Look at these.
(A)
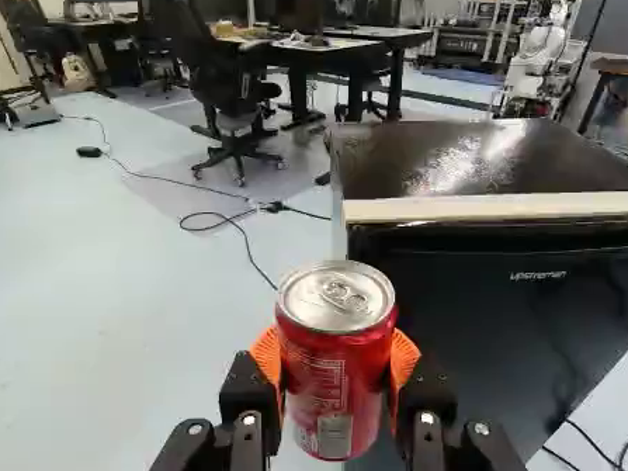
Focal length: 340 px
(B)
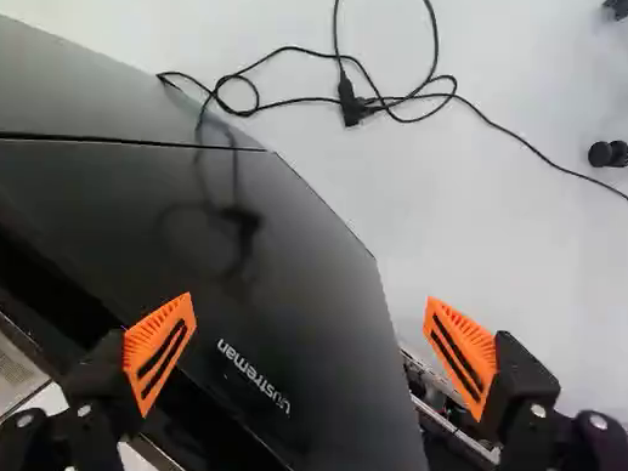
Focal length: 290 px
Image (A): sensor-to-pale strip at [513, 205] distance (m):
0.4
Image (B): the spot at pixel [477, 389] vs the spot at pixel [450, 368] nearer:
spot at pixel [477, 389]
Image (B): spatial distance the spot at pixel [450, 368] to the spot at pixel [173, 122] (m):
0.5
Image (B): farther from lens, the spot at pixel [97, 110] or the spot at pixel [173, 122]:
spot at pixel [173, 122]
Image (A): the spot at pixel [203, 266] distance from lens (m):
1.6
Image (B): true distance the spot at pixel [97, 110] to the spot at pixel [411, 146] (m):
0.8
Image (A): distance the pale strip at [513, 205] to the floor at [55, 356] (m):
1.5
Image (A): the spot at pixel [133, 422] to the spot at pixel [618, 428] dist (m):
1.5
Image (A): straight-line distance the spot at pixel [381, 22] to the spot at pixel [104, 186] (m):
2.3
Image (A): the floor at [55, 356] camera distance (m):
1.2
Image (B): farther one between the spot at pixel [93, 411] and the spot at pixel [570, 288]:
spot at pixel [570, 288]
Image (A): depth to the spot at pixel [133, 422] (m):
1.0
